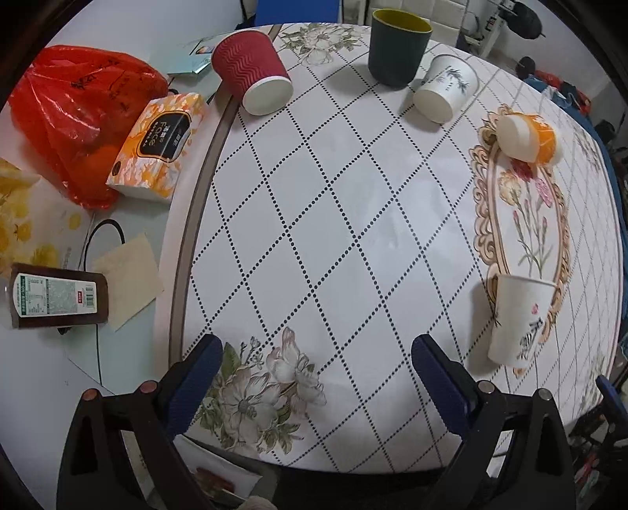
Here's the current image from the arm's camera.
distance camera the red ribbed cup located at (251, 73)
(in centimeters) Digits only.
19.0
Work out how far the tissue pack located at (157, 147) is from the camera's viewpoint. (in centimeters) Digits only.
19.9
How far off is the spot at (212, 460) from whoever took this picture? (in centimeters) Digits only.
20.5
Depth reading at the white bamboo-print cup located at (446, 88)? (in centimeters) Digits only.
18.6
How far into the scene is the spot at (338, 107), counting from the camera? (in centimeters) Digits only.
24.8
Tell me the distance between the camera and the spot at (418, 131). (in centimeters) Digits only.
23.9
dist the red ribbed cup located at (251, 73) to the white bamboo-print cup located at (446, 88)? (in centimeters) Digits only.
21.6
How far is the tissue pack located at (157, 147) away from the spot at (276, 407)? (in centimeters) Digits only.
30.7
